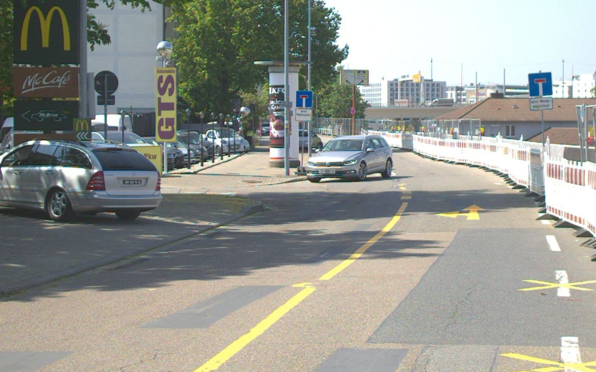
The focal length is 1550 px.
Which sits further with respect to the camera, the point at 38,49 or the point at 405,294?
the point at 38,49

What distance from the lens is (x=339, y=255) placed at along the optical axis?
1988 centimetres

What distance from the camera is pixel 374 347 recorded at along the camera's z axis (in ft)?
36.8

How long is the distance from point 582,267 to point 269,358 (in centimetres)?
815

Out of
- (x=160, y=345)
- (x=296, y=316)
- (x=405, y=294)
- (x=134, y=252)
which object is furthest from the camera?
(x=134, y=252)

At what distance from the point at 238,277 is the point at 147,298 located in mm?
2244

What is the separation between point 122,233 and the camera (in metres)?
24.5

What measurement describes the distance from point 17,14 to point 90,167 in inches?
486

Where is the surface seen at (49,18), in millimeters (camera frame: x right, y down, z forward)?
(-5471, -3651, 34117)

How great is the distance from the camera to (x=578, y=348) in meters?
11.0

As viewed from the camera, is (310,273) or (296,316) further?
(310,273)

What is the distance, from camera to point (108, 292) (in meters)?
15.9

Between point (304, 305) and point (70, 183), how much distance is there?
13.6m

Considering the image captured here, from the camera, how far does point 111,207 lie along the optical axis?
2634cm

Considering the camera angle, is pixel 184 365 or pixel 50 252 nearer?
pixel 184 365

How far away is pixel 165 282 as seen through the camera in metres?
16.8

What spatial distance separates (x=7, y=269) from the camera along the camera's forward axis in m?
17.9

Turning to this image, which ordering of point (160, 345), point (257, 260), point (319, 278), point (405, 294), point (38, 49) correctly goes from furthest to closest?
point (38, 49) > point (257, 260) > point (319, 278) > point (405, 294) > point (160, 345)

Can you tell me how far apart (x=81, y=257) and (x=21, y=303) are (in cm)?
491

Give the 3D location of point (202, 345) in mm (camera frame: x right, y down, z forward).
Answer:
(-711, 1178, 11605)

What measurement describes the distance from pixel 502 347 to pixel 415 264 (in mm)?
7311

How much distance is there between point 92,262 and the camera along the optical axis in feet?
62.8

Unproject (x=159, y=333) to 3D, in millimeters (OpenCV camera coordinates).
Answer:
(-1093, 1155, 12274)
